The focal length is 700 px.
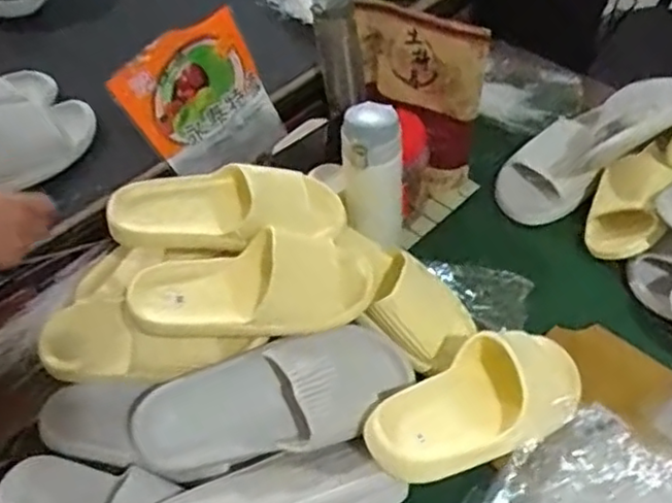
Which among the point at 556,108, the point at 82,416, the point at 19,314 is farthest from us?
the point at 556,108

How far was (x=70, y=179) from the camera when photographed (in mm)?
850

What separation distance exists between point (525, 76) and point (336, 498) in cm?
67.8

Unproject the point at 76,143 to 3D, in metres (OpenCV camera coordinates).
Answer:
(-0.316, -0.131, 0.862)

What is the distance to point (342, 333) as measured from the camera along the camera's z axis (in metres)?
0.679

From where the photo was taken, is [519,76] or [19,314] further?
[519,76]

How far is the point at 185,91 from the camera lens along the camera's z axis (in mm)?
827

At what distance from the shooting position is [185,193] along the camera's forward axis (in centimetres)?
75.6

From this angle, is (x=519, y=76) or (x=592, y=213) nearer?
(x=592, y=213)

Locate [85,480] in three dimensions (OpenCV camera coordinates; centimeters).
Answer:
(-24.2, 22.1, 67.5)

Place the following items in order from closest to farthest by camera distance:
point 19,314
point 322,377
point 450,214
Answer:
point 322,377 → point 19,314 → point 450,214

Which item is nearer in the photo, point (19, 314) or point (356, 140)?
point (356, 140)

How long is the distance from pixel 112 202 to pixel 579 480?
532mm

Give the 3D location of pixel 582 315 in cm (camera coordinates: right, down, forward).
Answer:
(28.6, 7.5, 81.1)

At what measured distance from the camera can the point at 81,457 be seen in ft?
2.329

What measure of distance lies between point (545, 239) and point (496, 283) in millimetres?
127

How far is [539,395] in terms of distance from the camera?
659 millimetres

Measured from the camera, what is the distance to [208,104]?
0.846 m

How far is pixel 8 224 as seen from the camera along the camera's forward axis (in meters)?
0.778

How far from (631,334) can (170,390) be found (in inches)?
19.48

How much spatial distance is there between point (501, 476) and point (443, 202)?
15.41 inches

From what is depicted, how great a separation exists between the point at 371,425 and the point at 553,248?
369 mm

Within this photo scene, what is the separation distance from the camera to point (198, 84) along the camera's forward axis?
83.1 cm
